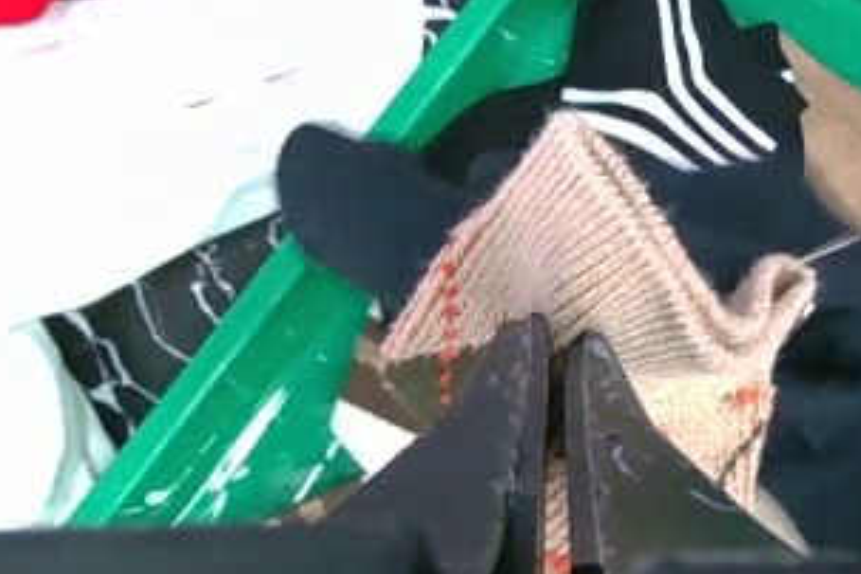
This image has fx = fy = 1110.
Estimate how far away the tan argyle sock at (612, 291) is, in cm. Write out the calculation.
Actual size ~ 4.7 cm
Edge pixels: (454, 232), (776, 354)
Size in the image = sqrt((776 - 454)**2 + (354 - 232)**2) = 344 px
Distance from the camera = focal length * actual size / size in the image = 1110 * 4.7 / 344 = 15.2 cm
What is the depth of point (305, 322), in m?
0.380
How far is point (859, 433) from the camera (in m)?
0.385
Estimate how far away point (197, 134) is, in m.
0.390
